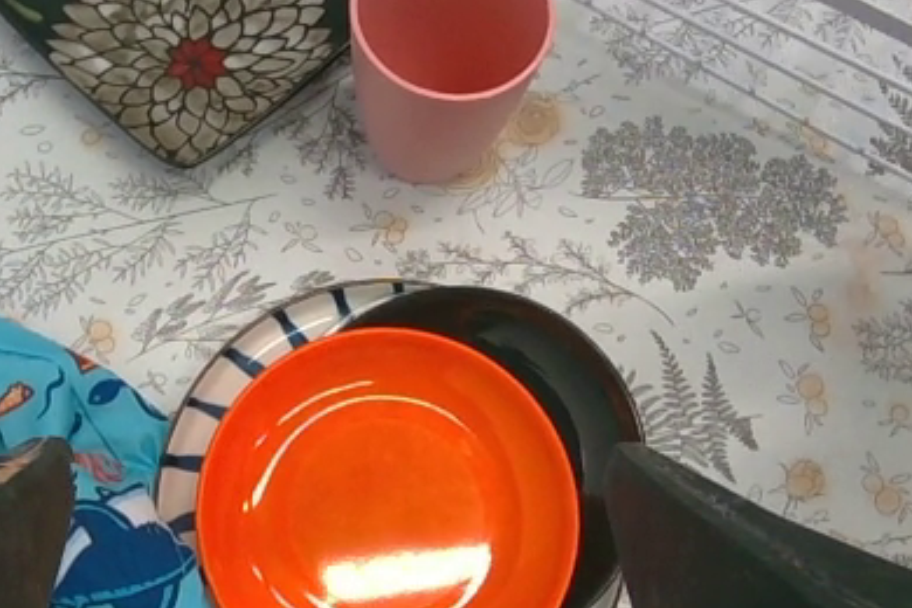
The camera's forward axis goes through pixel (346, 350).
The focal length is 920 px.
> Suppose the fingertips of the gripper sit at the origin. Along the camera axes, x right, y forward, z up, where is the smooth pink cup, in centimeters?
(4.5, 24.0, 16.5)
